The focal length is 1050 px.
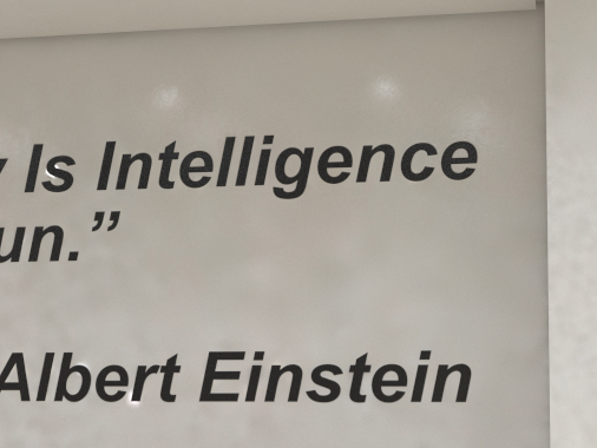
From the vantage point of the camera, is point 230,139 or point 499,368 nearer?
point 499,368

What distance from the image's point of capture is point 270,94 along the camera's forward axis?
6234 millimetres

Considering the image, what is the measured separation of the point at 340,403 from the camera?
19.5 ft

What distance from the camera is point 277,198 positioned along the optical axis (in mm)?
6161

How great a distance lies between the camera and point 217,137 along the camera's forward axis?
6.29m

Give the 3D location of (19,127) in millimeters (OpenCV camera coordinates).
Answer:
(-1681, -575, 6618)

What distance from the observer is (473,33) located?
19.6 feet

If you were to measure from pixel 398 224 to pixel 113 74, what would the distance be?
1.96 m

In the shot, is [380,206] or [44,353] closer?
[380,206]

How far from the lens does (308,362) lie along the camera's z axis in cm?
602

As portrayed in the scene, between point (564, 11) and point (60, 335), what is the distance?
11.4ft

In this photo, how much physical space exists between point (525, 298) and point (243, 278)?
1.64 meters

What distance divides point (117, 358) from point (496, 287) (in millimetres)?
2286

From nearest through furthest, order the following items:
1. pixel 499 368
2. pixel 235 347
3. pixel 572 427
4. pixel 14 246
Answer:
pixel 572 427 → pixel 499 368 → pixel 235 347 → pixel 14 246

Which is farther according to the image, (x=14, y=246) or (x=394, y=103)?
(x=14, y=246)

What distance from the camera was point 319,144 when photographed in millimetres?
6130

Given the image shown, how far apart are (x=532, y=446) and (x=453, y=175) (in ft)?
5.21

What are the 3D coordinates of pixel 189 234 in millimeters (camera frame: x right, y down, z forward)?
(-637, 63, 6276)

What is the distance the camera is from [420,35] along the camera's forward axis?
6041mm

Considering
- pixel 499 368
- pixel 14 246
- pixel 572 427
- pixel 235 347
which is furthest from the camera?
pixel 14 246

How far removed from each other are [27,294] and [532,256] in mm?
3035

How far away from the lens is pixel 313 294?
6052mm

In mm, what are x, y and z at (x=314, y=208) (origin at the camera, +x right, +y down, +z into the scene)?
(95, -91, 6101)
